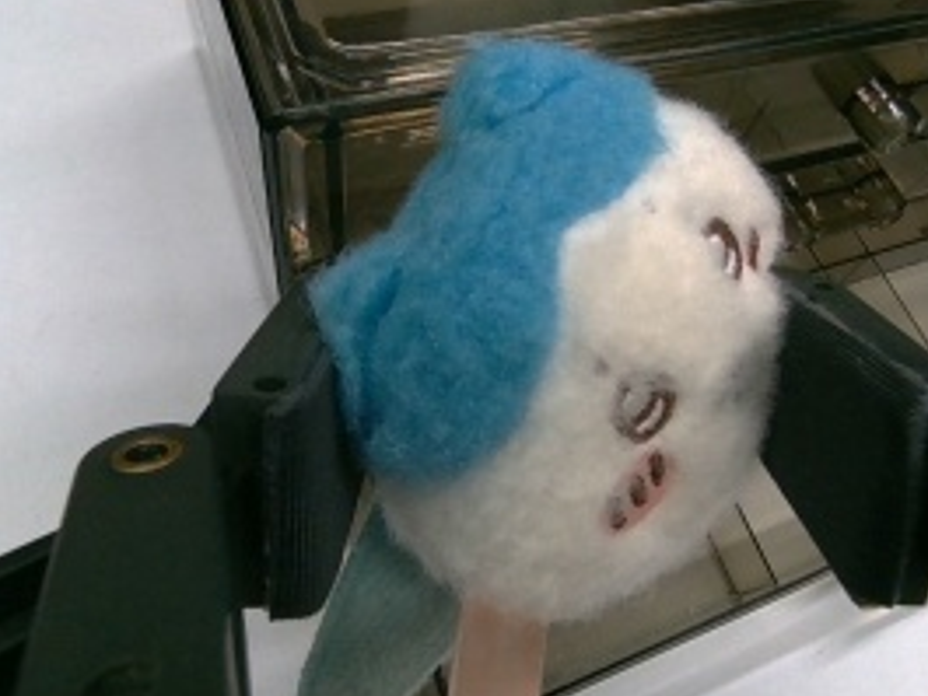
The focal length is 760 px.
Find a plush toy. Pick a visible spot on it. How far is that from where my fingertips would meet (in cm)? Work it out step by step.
Where the fingertips would meet: at (579, 328), depth ≈ 11.2 cm
Plush toy: at (565, 330), depth ≈ 7.0 cm
Forward = object depth − fingertip depth = 7.0 − 11.2 = -4.2 cm
Right of the fingertips ≈ -0.5 cm
Down from the fingertips ≈ -0.1 cm
Total distance = √(forward² + right² + down²) = √((-4.2)² + (-0.5)² + (-0.1)²) = 4.2 cm
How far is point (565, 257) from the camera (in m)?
0.070
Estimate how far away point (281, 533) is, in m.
0.071
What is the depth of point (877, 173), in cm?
16.7
